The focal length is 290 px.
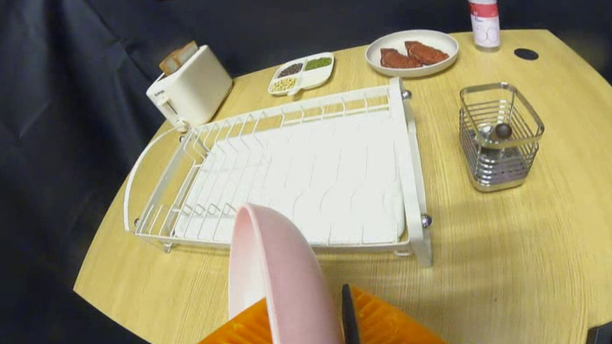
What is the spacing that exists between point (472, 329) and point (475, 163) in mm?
197

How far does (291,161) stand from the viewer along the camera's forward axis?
0.425 m

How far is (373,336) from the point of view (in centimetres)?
8.9

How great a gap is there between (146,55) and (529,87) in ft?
3.723

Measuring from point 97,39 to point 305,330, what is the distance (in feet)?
3.790

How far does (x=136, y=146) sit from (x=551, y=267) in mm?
1182

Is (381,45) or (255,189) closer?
(255,189)

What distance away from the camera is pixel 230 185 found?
447 millimetres

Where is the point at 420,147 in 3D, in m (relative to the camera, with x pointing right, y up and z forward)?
(0.153, 0.037, 0.363)

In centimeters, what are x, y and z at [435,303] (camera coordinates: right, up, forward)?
(12.3, -14.5, 22.8)

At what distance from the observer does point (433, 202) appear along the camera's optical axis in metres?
0.303

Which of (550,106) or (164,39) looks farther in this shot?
(164,39)

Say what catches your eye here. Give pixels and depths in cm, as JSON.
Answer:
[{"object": "dish rack", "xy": [291, 177], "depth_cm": 40.6}, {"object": "bench", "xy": [536, 265], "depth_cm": 20.0}, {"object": "pink plate", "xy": [283, 299], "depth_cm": 9.1}]

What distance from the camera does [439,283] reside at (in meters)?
0.240

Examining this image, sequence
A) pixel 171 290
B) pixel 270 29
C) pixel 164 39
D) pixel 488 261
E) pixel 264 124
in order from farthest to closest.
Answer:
1. pixel 164 39
2. pixel 270 29
3. pixel 264 124
4. pixel 171 290
5. pixel 488 261

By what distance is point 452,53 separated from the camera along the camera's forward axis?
46.3 cm

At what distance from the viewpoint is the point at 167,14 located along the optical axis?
701 millimetres

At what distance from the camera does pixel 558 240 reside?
0.202 m
